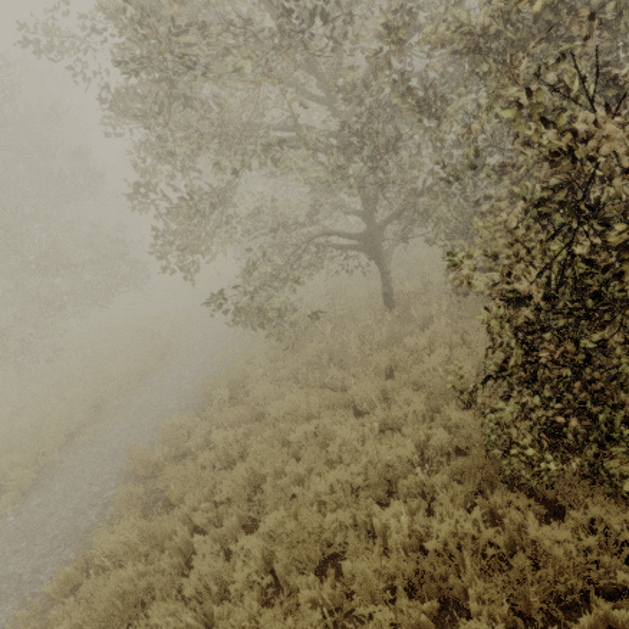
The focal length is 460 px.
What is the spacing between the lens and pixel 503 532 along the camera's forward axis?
186 inches

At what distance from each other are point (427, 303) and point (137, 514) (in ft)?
25.8

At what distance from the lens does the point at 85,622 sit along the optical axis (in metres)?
5.48

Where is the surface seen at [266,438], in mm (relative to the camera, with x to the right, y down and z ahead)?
(-847, 2254, 8120)

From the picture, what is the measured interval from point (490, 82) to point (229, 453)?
6.67 metres

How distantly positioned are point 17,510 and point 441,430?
8.44 metres

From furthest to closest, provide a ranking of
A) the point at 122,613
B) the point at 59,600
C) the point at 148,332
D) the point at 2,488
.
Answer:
the point at 148,332 → the point at 2,488 → the point at 59,600 → the point at 122,613

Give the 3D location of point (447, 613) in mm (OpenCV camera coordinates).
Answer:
(1280, 2884, 4089)

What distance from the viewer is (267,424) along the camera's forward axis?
8.64m

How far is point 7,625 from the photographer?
5967mm

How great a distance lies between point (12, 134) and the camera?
20664 millimetres

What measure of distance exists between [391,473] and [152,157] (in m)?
8.83

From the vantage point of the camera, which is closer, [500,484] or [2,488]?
[500,484]

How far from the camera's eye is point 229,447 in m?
8.04

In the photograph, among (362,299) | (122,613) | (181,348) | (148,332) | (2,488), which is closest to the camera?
(122,613)

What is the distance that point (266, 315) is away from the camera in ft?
31.2

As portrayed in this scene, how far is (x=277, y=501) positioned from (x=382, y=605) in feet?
7.46

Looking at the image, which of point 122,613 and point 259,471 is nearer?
point 122,613

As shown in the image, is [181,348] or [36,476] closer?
[36,476]

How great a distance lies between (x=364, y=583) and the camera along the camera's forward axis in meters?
4.36

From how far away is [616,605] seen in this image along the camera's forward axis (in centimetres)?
351

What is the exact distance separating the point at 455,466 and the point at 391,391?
7.87 feet

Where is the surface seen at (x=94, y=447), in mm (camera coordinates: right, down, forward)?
(-5160, 3170, 10869)
